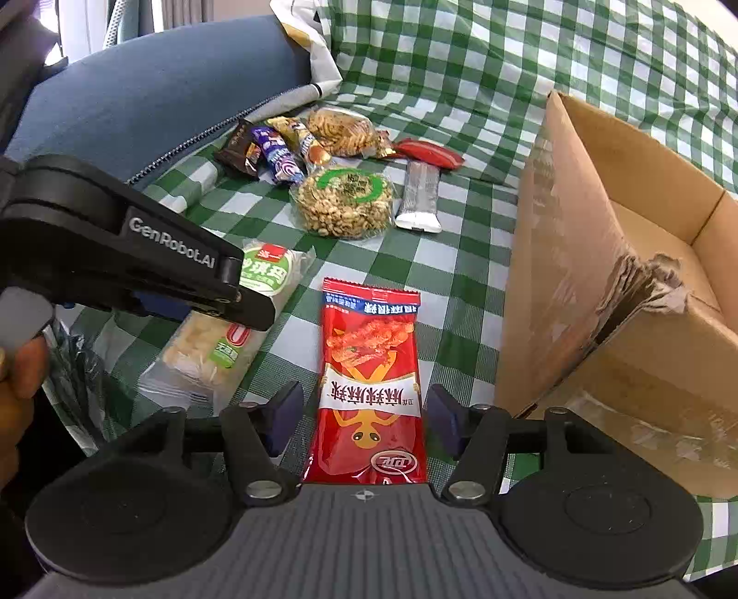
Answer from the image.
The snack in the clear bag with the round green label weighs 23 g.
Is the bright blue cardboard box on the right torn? The cardboard box is torn at its corner, but it is brown, not bright blue.
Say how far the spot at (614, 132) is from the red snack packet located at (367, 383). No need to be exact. 39 centimetres
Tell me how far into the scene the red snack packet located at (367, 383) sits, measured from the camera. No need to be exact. 16 centimetres
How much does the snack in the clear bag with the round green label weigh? 23 g
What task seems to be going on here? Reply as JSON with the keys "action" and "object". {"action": "picking up", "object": "red snack packet"}
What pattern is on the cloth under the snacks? Green and white checks
